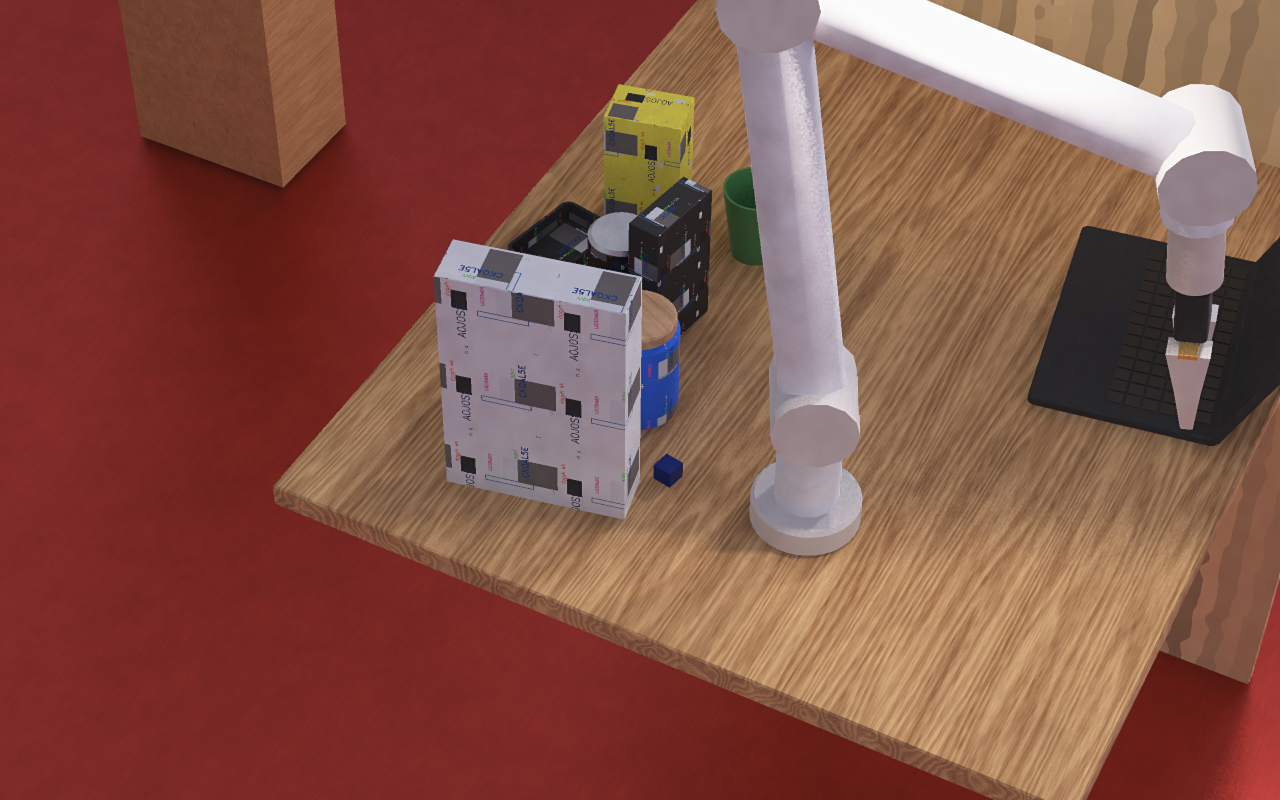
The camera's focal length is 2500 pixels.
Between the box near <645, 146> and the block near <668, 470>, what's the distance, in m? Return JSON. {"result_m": 0.42}
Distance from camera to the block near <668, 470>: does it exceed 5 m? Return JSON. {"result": false}
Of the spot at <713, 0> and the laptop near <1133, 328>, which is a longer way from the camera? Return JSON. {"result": "spot at <713, 0>"}
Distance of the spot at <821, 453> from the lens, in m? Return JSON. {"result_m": 2.46}
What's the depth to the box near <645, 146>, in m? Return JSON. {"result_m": 2.83}
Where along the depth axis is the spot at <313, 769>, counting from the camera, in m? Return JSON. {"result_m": 3.48}
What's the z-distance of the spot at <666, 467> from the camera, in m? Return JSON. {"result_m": 2.62}
